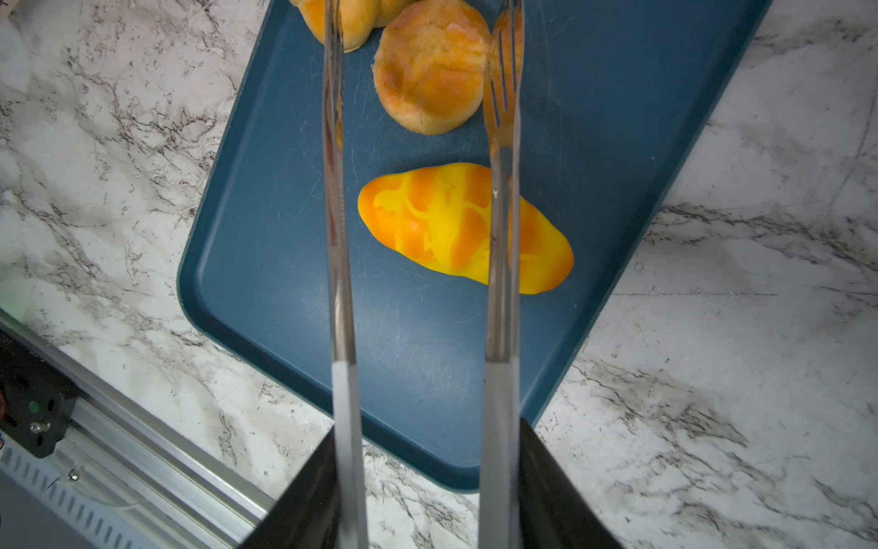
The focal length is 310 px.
Q1. Distance from the end of the fingers to the tray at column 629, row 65, please. Use a full sentence.
A1. Measured at the fingertips, my distance to the tray is 21.6cm.

